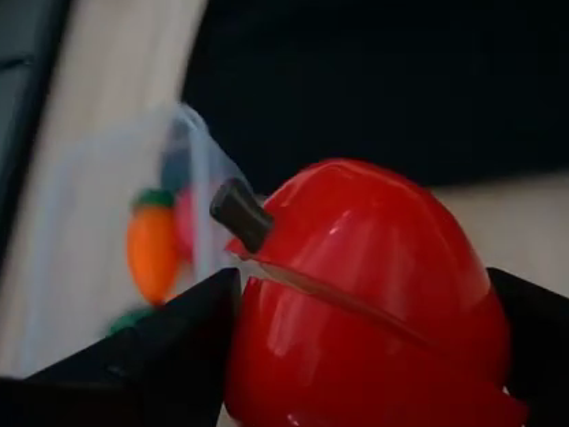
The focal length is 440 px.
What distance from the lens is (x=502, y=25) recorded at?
26.5 centimetres

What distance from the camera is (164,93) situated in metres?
0.404

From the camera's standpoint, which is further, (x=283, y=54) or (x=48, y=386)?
(x=283, y=54)

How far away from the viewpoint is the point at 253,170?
0.323 meters

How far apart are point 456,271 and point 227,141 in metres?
0.284

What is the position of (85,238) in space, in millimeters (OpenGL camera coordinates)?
(-136, -17, -316)

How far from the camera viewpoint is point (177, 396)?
0.238 feet

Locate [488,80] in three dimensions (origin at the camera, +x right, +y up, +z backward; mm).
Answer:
(125, 82, -261)

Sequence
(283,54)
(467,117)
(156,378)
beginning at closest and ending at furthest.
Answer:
(156,378), (467,117), (283,54)

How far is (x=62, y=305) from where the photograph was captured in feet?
1.220

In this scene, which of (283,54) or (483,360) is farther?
(283,54)

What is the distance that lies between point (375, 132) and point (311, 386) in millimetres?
238

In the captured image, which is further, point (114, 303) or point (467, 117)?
point (114, 303)

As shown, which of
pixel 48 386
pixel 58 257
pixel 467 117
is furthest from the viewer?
pixel 58 257

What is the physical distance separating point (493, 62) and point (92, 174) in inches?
10.91

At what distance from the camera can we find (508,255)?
0.770ft

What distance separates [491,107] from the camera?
0.255m

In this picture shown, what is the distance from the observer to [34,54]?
1.659ft

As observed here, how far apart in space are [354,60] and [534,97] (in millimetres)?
124

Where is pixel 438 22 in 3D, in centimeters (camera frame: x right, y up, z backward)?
(10.3, 12.7, -28.7)

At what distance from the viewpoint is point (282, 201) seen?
9.1cm

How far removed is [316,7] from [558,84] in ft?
0.597

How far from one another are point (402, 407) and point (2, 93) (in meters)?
2.740
